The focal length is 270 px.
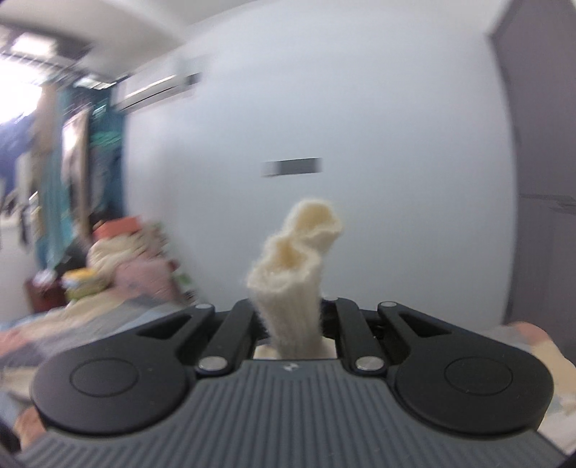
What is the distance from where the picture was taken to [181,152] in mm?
1879

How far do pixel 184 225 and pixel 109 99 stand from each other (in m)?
1.357

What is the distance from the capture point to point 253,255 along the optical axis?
180.1 centimetres

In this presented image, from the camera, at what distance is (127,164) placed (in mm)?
2077

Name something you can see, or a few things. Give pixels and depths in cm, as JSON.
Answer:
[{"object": "white wall", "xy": [360, 108], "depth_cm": 148.9}]

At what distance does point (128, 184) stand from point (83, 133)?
0.855m

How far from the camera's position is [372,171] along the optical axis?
151.5 cm

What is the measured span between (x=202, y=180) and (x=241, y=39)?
1117 millimetres

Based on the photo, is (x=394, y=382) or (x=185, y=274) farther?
(x=185, y=274)

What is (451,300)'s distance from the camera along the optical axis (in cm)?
144.4

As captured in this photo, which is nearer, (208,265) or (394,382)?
(394,382)

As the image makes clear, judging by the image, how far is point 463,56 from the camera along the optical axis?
1215mm

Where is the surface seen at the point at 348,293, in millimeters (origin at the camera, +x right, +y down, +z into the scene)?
(359, 443, 1635)

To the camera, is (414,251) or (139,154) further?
(139,154)

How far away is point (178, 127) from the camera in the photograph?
1860 millimetres

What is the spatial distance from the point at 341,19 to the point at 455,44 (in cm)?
80.1

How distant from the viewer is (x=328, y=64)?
1.496m

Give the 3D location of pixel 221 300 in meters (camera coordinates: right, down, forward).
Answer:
(-0.541, 0.585, 1.937)
